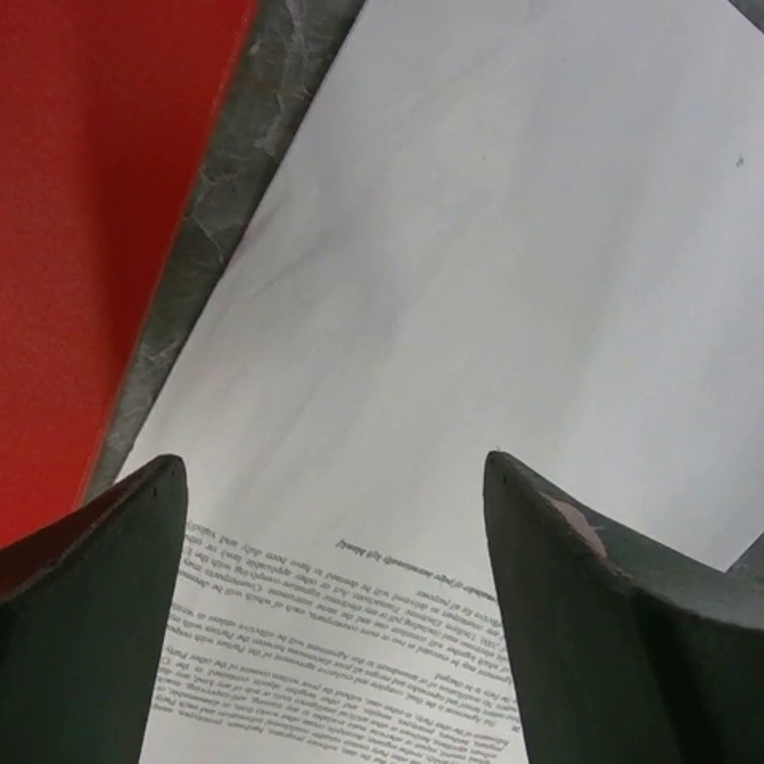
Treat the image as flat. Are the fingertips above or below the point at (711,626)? above
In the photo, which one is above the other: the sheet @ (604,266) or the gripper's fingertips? the sheet @ (604,266)
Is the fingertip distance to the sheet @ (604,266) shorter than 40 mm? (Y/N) N
